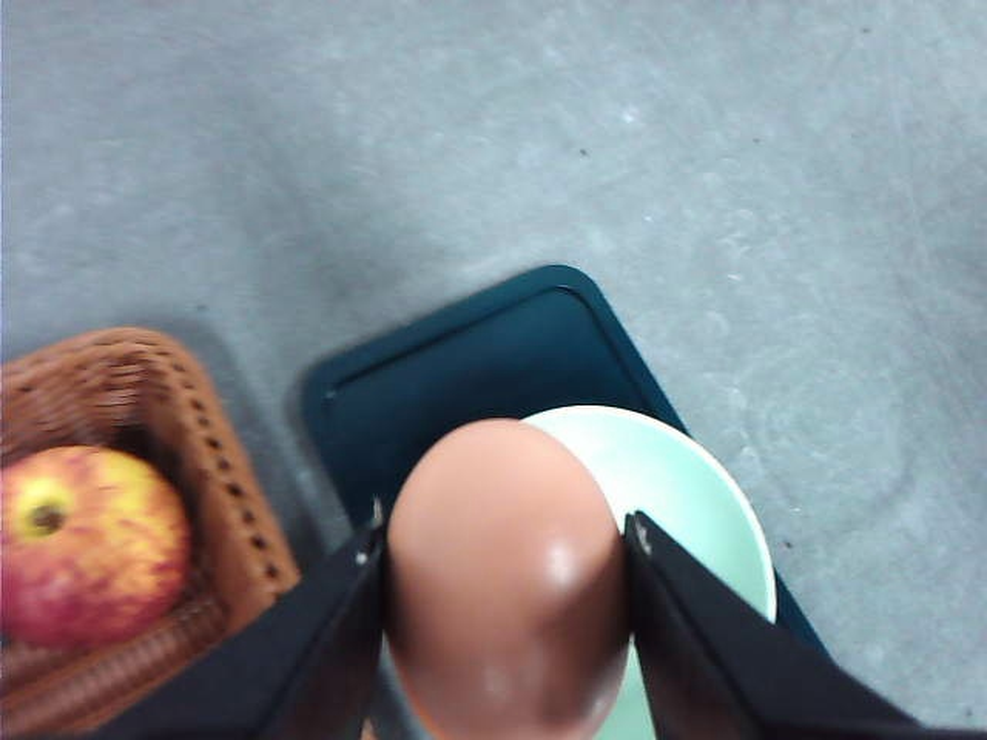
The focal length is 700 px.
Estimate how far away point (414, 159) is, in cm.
39.3
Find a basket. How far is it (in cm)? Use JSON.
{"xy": [125, 389], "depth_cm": 28.7}
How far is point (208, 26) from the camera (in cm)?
40.9
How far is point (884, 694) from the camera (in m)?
0.32
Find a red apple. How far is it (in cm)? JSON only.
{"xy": [97, 543], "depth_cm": 23.3}
